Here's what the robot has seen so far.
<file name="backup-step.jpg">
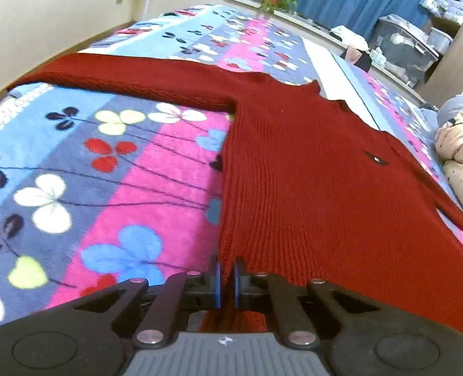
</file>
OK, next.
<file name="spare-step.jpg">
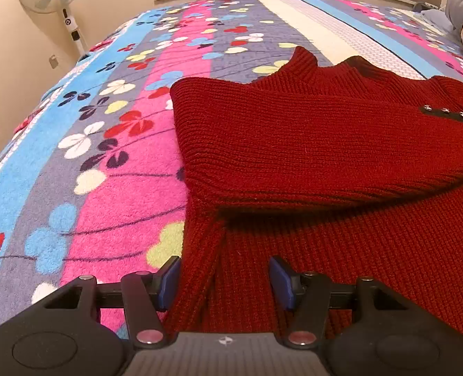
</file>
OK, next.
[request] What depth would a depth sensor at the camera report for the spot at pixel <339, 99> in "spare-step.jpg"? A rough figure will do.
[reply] It's about 243 millimeters away.
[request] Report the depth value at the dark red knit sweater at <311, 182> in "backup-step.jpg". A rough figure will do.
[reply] Roughly 347 millimeters from the viewpoint.
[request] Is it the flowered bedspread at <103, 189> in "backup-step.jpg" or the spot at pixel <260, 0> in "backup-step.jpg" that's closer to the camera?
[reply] The flowered bedspread at <103, 189> in "backup-step.jpg", by the look of it.
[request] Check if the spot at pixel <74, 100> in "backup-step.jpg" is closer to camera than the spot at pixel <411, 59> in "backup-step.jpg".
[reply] Yes.
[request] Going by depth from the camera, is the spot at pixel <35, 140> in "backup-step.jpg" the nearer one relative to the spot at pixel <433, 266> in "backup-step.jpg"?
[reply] Yes.
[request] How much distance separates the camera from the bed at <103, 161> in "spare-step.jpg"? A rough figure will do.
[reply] Depth: 258 millimeters.
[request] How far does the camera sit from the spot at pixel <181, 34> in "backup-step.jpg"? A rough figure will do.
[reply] It's about 648 millimeters away.
